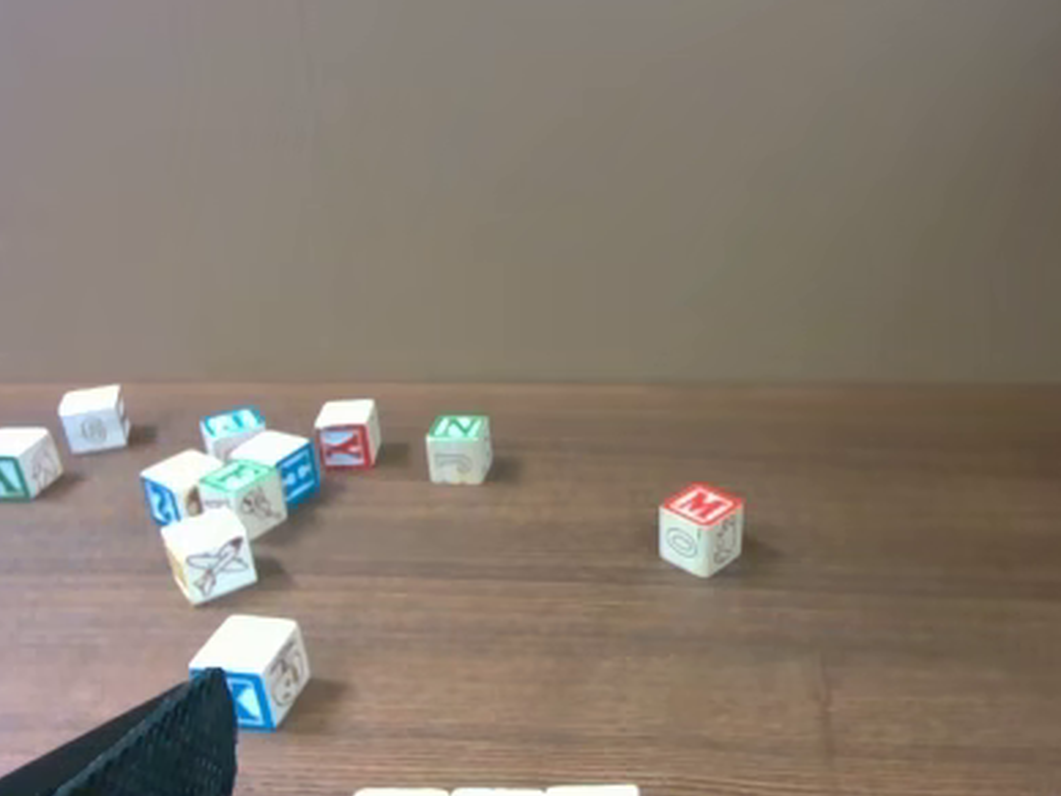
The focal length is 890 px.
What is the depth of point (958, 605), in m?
0.409
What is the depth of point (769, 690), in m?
0.359
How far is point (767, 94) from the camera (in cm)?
55.5
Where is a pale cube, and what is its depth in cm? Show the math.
Pixel: (252, 649)
Edges: (220, 627), (294, 700)
Apparent span = sqrt((294 - 220)**2 + (700 - 627)**2) = 104 px
True span ~ 4.1 cm
Depth = focal length * true span / apparent span = 890 * 4.1 / 104 = 35.1 cm
